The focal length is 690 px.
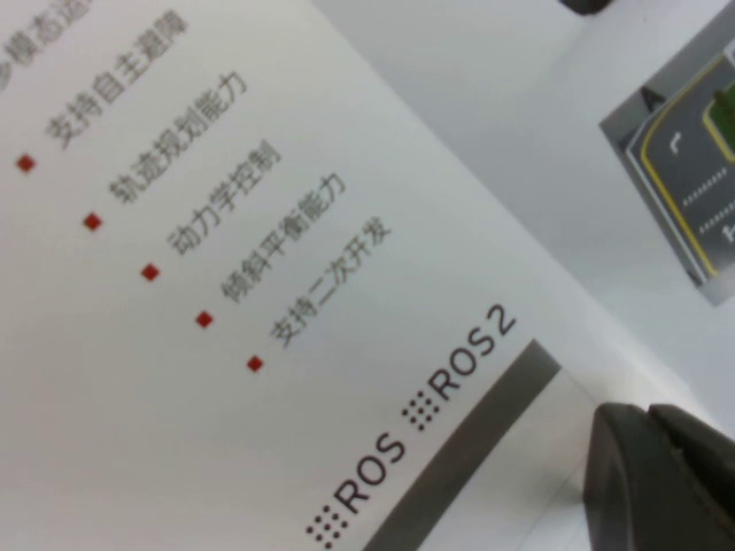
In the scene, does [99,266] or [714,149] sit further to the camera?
[714,149]

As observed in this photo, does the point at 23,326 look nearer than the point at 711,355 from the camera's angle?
Yes

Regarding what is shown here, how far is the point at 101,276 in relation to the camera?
0.10 m

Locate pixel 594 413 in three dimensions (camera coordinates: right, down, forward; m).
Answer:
(0.037, 0.021, 0.113)

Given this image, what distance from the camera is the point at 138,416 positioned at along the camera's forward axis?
100 mm

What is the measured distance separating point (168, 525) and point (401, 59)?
0.08 meters

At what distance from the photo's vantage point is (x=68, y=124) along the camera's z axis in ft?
0.32

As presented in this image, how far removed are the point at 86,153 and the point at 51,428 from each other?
0.126ft

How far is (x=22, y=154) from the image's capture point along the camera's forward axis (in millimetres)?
95

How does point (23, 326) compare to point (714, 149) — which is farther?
point (714, 149)

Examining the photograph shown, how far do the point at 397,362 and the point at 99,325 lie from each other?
0.150 feet

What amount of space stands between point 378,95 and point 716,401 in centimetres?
8.5

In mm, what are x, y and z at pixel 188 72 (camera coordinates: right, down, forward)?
(-25, -31, 101)

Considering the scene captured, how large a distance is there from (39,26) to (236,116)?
28mm

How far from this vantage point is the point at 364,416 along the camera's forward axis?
0.11 meters

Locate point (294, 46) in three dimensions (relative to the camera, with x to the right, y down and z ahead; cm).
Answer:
(-1.1, -3.6, 10.7)

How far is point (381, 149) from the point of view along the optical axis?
0.11m

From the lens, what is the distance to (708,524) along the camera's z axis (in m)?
0.08

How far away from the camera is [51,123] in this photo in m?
0.10

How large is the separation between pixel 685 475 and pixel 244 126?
7.7cm

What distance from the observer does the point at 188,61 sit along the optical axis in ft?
0.33
